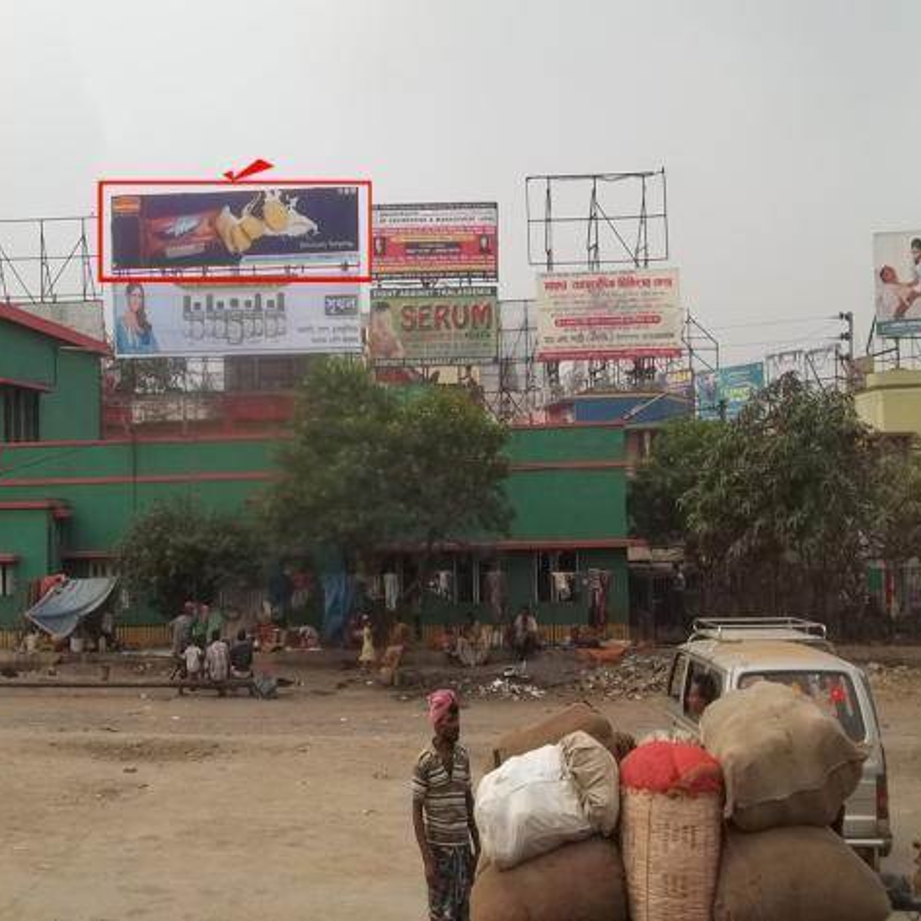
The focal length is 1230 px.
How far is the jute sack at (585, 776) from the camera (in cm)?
464.5
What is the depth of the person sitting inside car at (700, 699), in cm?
856.2
